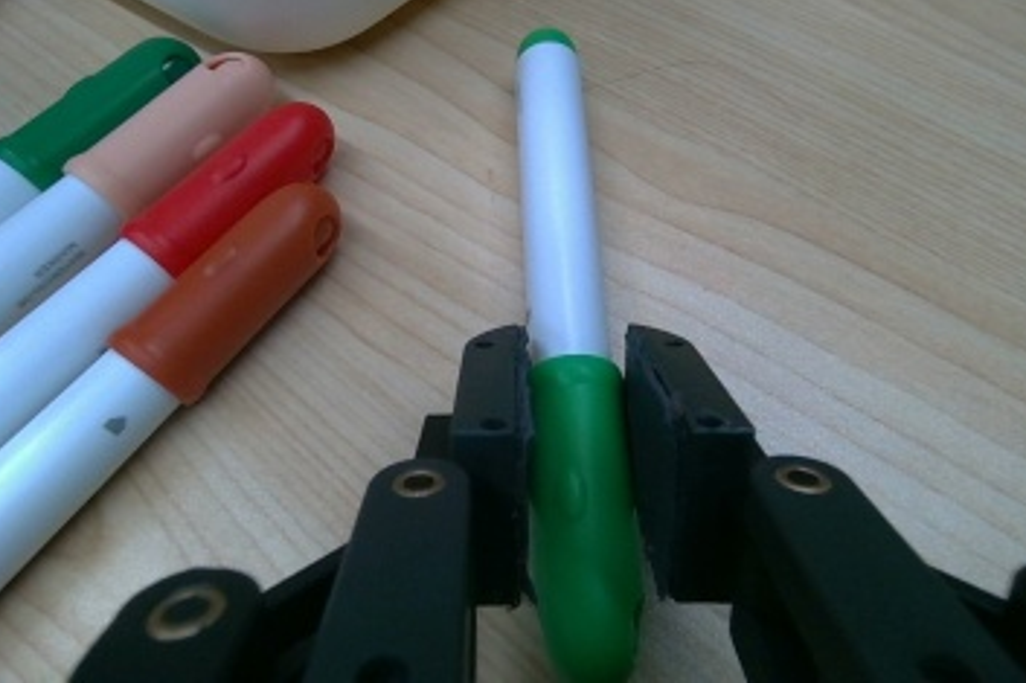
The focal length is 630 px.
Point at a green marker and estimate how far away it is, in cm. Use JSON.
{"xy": [13, 178], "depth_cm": 12.4}
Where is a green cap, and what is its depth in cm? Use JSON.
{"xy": [114, 94], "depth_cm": 13.4}
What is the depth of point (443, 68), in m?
0.16
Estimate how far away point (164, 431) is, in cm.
11.4
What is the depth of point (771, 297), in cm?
12.7
